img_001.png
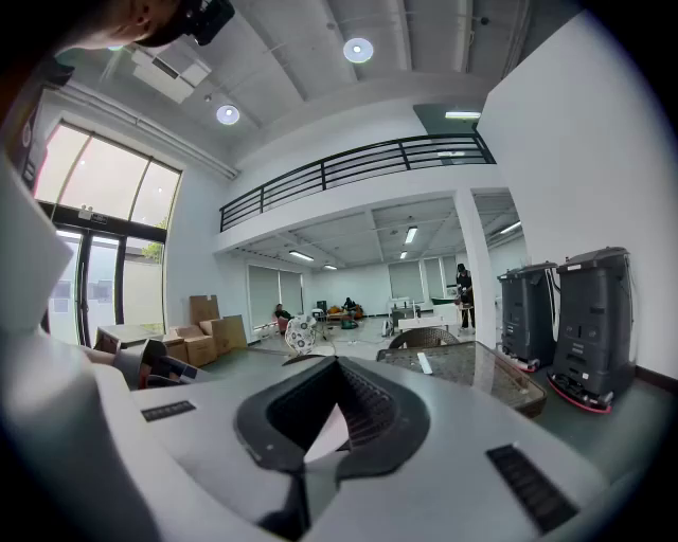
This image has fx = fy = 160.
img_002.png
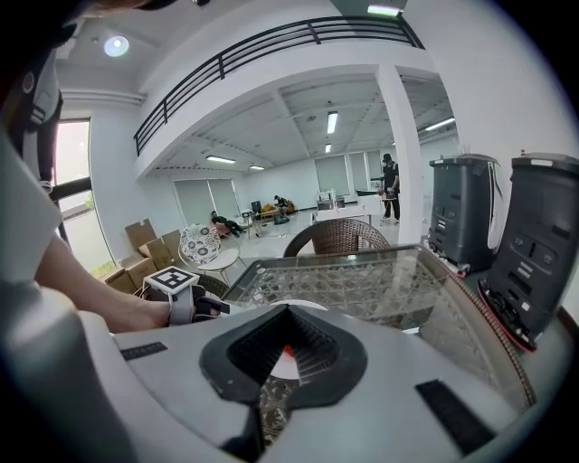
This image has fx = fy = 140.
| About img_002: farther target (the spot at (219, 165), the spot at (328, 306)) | The spot at (219, 165) |
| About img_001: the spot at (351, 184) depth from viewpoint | 2.3m |
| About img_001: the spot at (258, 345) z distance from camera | 4.0m |
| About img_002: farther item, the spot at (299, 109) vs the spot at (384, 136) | The spot at (384, 136) |
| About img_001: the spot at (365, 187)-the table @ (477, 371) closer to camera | The table @ (477, 371) |
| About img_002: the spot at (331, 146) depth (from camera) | 4.2m |
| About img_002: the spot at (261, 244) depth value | 3.4m |
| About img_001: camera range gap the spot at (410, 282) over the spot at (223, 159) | 2.1m |
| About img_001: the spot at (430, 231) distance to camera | 4.0m |
